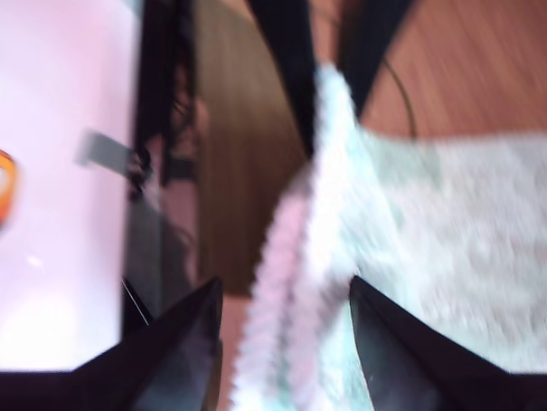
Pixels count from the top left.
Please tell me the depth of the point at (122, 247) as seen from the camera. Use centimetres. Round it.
Around 18 centimetres.
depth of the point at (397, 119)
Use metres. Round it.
Around 0.27 metres.
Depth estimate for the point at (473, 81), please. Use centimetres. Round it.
Around 32 centimetres.
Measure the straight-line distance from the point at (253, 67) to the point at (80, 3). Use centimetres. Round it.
Around 11 centimetres.
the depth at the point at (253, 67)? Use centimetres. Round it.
Around 26 centimetres.
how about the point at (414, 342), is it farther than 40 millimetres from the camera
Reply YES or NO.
YES.
